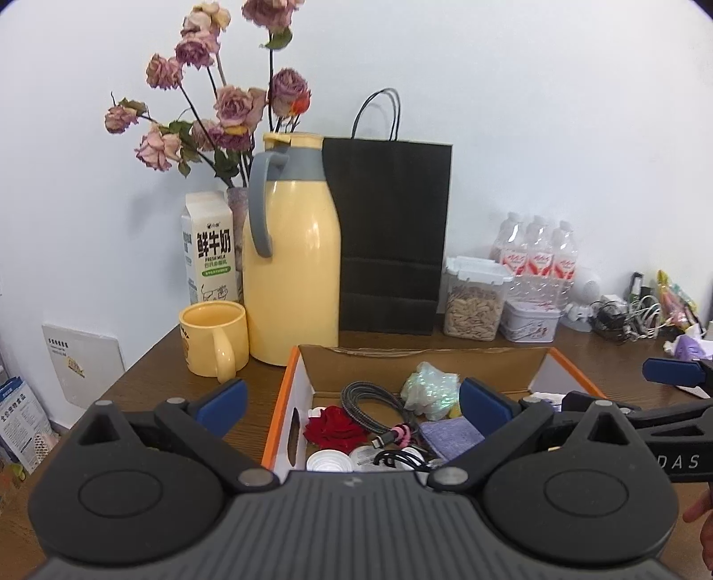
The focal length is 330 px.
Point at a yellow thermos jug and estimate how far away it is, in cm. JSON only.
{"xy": [290, 234], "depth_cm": 40.1}
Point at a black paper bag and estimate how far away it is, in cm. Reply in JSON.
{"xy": [390, 188], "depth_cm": 51.9}
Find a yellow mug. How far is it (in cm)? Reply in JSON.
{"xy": [214, 329], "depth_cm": 38.9}
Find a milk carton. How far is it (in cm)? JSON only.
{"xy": [206, 218], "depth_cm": 47.7}
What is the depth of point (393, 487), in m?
0.057
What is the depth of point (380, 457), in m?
0.263
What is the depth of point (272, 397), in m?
0.390
